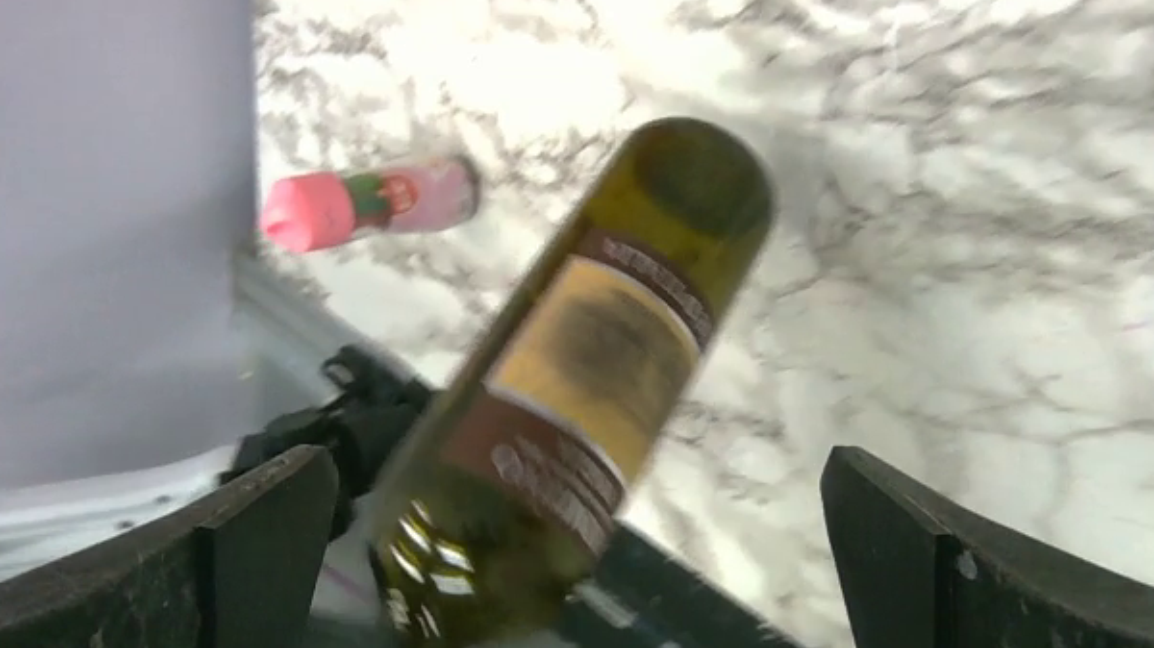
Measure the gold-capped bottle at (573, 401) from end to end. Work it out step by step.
Physical size ~ 20.2 cm
Edge pixels: (399, 644), (752, 154)
Size in pixels = sqrt((752 - 399)**2 + (644 - 154)**2) = 604 px
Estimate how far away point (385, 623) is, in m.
0.238
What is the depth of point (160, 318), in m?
0.755
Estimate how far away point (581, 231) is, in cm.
28.2
